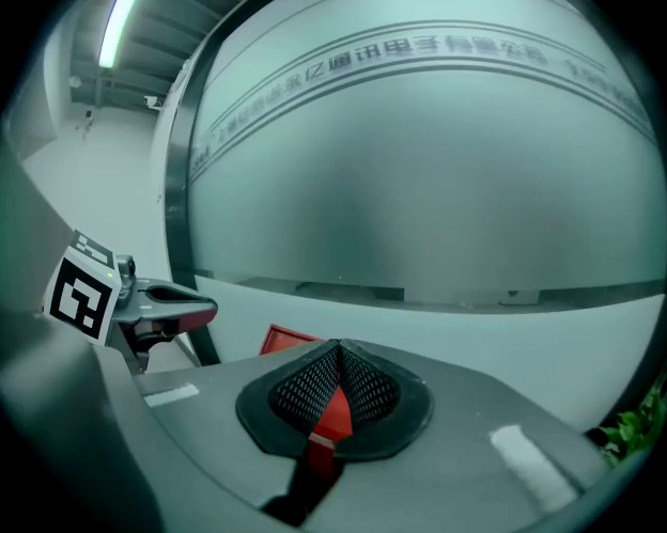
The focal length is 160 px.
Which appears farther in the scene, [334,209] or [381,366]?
[334,209]

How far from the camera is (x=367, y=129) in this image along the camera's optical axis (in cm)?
23.6

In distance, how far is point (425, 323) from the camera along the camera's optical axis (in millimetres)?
263

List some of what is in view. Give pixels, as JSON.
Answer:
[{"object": "dark metal frame post", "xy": [177, 184]}]

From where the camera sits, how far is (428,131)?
194 mm

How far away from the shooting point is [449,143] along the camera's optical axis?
185 mm

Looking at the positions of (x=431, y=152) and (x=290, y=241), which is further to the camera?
(x=290, y=241)

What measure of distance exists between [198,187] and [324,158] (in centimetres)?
64.4

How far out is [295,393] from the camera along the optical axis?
2.65 inches

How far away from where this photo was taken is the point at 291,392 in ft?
0.215

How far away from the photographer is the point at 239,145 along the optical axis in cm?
38.3

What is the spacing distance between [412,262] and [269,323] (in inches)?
16.57

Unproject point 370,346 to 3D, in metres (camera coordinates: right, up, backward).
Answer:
(0.023, -0.051, -0.095)

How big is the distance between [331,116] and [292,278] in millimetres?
367

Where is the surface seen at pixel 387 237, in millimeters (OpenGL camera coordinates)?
(93, 50, -266)

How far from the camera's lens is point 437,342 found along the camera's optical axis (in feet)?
0.847

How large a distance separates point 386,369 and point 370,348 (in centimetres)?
2.4

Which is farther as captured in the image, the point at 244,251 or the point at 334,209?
the point at 244,251
